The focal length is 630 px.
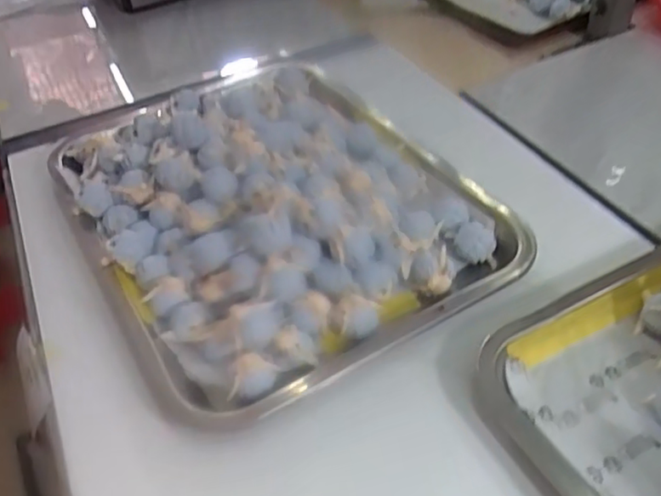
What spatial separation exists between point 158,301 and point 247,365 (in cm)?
8.8

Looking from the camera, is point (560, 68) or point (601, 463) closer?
point (601, 463)

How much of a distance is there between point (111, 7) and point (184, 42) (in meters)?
0.135

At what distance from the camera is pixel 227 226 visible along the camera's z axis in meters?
0.429

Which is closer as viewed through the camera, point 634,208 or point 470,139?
point 634,208

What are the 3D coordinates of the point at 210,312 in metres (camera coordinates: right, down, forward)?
(-0.075, 0.041, 0.392)

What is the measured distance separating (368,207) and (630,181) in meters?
0.220

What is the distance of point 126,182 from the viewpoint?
47.4 centimetres

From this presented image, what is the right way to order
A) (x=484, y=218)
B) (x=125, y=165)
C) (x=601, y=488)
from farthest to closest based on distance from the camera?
1. (x=125, y=165)
2. (x=484, y=218)
3. (x=601, y=488)

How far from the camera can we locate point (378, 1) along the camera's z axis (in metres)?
0.831

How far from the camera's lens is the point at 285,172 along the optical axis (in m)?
0.453

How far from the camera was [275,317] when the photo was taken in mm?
361

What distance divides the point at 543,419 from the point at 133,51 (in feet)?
3.167

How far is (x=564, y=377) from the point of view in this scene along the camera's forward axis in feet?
1.177

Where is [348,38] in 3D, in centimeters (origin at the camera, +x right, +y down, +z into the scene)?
(2.1, -24.2, 73.8)

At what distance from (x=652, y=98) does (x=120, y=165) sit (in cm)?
45.7

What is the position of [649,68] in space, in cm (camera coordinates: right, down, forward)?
(30.4, -17.0, 60.1)

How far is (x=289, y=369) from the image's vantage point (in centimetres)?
36.4

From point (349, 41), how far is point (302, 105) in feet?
0.675

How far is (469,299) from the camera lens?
38.8 centimetres

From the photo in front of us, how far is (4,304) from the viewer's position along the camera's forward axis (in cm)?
146.4

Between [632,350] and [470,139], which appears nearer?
[632,350]

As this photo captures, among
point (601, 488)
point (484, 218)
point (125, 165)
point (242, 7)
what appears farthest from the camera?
point (242, 7)
